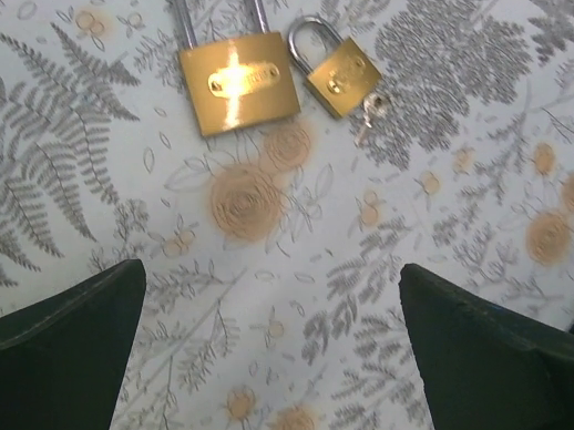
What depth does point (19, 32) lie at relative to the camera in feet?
0.683

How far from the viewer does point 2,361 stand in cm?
7.2

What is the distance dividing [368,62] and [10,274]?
22.3 centimetres

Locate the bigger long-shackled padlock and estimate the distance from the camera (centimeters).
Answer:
(239, 85), 22.6 centimeters

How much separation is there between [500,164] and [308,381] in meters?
0.191

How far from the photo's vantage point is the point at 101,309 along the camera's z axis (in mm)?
113

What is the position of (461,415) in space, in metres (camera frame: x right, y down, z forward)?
(0.041, 0.047, 0.102)

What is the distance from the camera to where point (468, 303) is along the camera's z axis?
10.5 cm

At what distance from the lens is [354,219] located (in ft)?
0.873

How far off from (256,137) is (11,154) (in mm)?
125

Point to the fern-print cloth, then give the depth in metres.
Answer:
[62, 150], 0.217 metres

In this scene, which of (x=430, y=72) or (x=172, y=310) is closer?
(x=172, y=310)

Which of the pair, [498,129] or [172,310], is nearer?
[172,310]

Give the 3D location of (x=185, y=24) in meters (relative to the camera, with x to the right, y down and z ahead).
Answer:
(-0.054, -0.101, 0.230)

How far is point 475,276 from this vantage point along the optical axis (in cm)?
29.5

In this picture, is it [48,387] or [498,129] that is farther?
[498,129]

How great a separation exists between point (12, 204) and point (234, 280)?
0.394 ft

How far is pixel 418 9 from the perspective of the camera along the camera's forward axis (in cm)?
27.2

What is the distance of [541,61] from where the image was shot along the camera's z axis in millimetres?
301

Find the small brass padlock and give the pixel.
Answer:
(341, 78)
